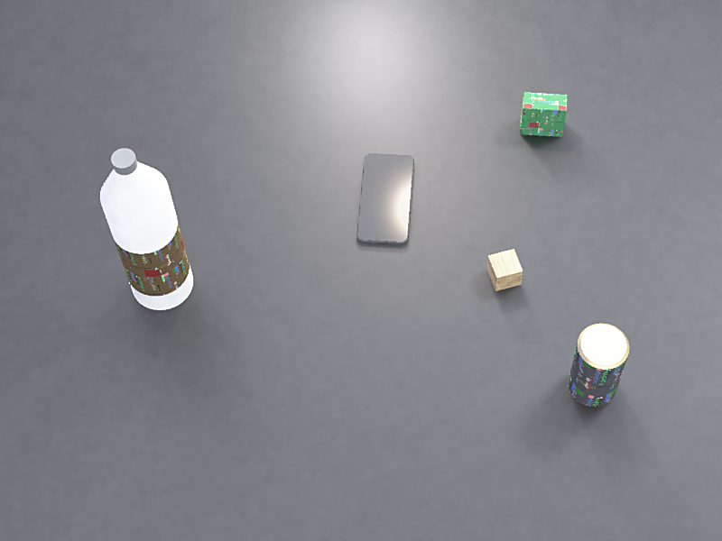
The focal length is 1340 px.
Estimate depth: the phone at (385, 199).
[A] 2.0 m
[B] 0.9 m
[C] 4.2 m
-> [A]
depth from camera for the spot at (399, 199)
[A] 1.1 m
[B] 0.3 m
[C] 0.6 m
[D] 2.0 m
-> [D]
The box at (543, 114) vs the can at (597, 364): is the first one nearer the camera?
[A] No
[B] Yes
-> [A]
From the camera's point of view, how much farther is the spot at (566, 44) than the spot at (177, 243)? Roughly is fine.
-> 0.3 m.
Let me check the distance from the bottle at (146, 232) to the spot at (559, 97).
[A] 0.3 m
[B] 0.7 m
-> [B]
